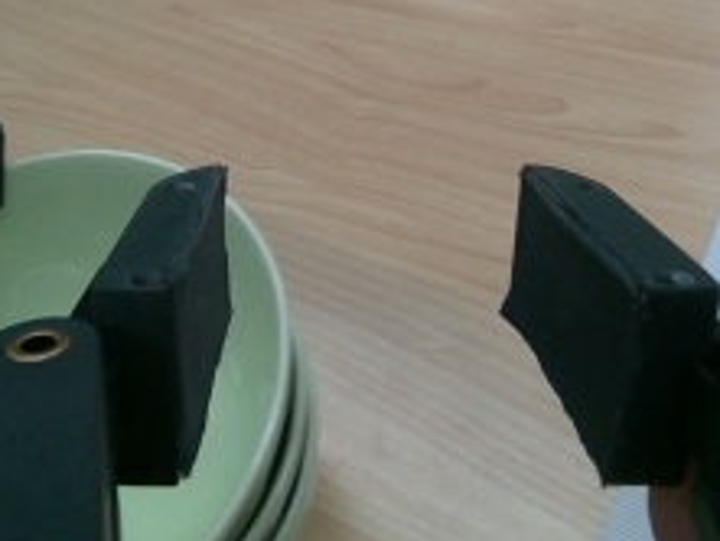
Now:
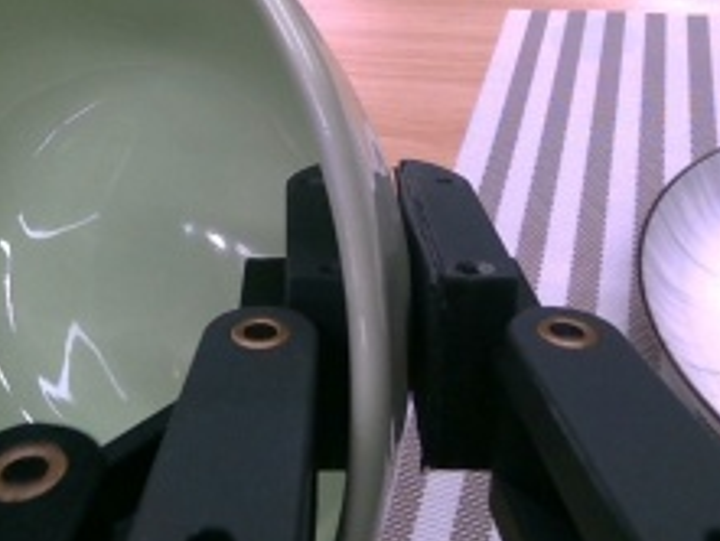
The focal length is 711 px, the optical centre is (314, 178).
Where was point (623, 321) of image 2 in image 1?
out of view
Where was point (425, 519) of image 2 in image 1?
out of view
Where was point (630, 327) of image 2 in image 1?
out of view
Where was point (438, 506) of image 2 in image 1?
out of view
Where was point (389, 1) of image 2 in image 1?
out of view
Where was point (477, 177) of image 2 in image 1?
out of view
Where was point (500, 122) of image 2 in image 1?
out of view
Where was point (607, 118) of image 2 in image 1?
out of view
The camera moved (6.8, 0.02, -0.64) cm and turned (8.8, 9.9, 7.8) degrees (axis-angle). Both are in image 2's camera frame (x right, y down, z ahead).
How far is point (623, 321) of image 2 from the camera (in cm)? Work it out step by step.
Same point in image 1: out of view, so can't triangulate
Depth: about 26.4 cm
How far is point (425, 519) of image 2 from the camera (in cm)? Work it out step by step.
Same point in image 1: out of view, so can't triangulate
Depth: about 22.1 cm
